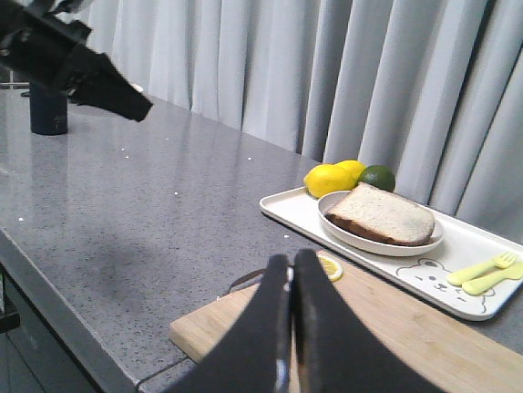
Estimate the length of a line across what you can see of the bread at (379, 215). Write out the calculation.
Real size ≈ 13.6 cm
Opposite edges: (339, 201), (430, 234)
Size in pixels = √((430 − 339)² + (234 − 201)²) = 97 px
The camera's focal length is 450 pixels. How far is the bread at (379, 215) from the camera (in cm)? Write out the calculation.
Depth = focal length × real size / size in pixels = 450 × 13.6 / 97 = 63.1 cm
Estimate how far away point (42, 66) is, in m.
0.397
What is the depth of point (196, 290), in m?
0.497
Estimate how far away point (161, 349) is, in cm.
40.6
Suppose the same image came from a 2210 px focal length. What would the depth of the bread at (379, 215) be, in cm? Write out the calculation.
Depth = focal length × real size / size in pixels = 2210 × 13.6 / 97 = 309.9 cm
